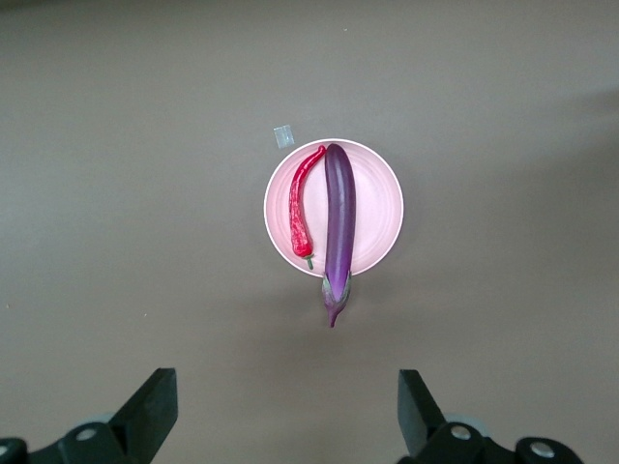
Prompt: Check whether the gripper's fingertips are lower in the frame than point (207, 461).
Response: no

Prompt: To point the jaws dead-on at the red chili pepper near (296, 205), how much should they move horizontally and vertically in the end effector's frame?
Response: left: 0.5 in, then up: 2.9 in

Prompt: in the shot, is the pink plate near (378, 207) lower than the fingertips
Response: no

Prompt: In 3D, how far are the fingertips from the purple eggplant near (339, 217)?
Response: about 14.3 in

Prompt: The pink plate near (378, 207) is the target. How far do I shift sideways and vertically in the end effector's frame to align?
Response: right: 4.2 in, then up: 2.8 in

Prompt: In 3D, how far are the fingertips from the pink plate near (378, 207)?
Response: about 16.1 in

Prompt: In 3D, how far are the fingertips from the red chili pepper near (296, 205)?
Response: about 15.0 in

